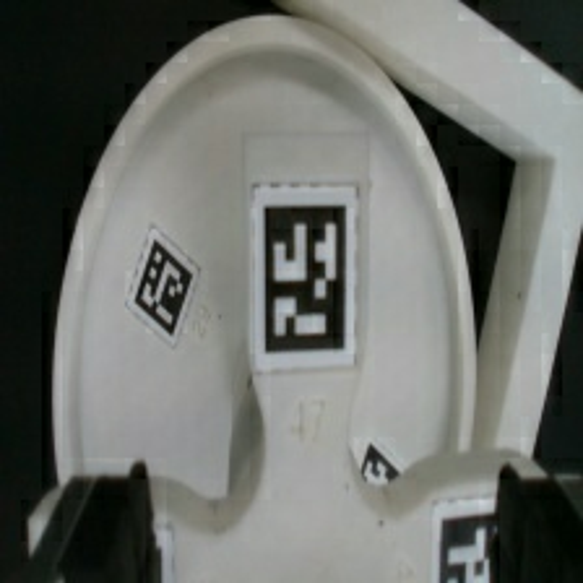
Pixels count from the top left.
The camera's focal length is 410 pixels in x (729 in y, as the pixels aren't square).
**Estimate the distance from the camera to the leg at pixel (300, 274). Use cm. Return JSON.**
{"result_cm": 9.6}

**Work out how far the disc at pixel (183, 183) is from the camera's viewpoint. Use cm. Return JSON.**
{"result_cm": 19.8}

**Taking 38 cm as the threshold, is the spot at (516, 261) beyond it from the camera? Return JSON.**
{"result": false}

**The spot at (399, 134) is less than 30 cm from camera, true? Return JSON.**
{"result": true}

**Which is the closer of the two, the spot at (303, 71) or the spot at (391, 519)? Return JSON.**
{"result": "spot at (391, 519)"}

